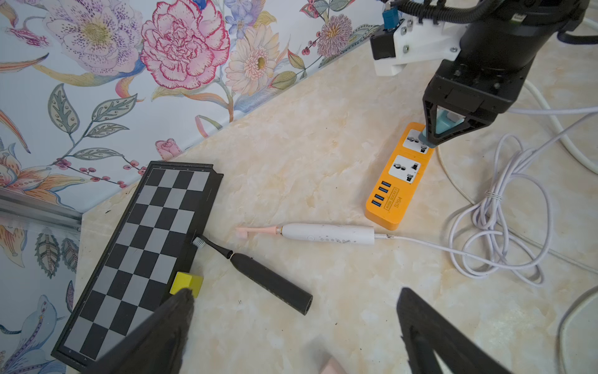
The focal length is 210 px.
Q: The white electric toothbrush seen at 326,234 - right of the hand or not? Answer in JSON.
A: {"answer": true}
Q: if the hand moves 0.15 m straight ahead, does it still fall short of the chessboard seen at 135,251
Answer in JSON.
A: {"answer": true}
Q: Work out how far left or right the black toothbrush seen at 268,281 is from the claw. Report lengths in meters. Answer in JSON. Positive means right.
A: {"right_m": -0.038}
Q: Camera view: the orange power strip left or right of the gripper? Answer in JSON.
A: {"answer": "right"}
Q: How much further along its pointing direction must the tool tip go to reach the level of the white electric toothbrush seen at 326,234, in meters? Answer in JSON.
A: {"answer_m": 0.176}
